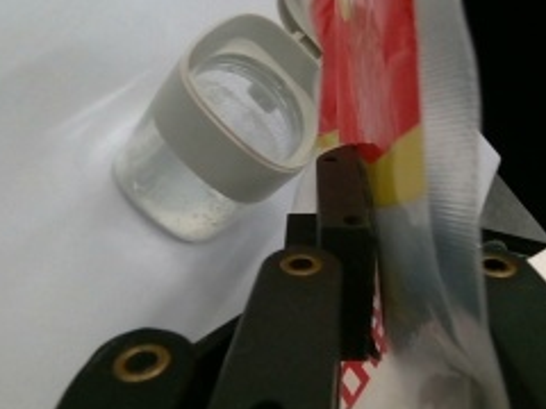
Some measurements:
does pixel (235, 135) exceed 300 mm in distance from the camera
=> No.
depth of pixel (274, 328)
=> 6.3 cm, roughly.
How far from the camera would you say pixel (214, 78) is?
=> About 25.0 cm.
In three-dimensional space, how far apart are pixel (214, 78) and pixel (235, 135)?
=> The distance is about 6.2 cm.
